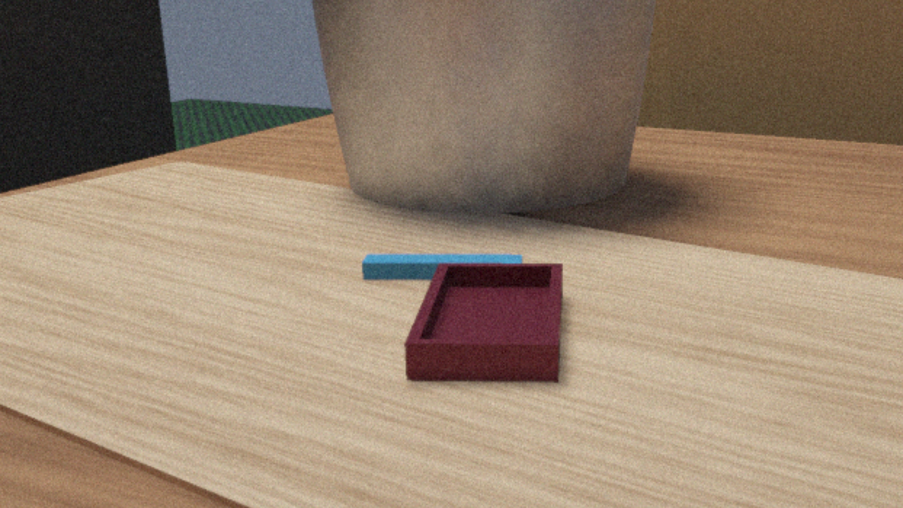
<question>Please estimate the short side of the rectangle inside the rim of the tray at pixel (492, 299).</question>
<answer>37 millimetres.</answer>
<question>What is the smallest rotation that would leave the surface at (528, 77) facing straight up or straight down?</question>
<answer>83°.</answer>
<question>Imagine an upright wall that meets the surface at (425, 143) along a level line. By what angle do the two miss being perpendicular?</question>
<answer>81°.</answer>
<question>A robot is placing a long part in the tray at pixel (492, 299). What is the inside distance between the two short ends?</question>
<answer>74 millimetres.</answer>
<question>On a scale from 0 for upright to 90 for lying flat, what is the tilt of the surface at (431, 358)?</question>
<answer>0°.</answer>
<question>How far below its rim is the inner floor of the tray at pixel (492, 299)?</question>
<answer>8 millimetres.</answer>
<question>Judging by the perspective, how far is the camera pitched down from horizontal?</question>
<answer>16°.</answer>
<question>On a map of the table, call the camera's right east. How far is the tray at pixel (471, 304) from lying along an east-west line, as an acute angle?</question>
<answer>83°.</answer>
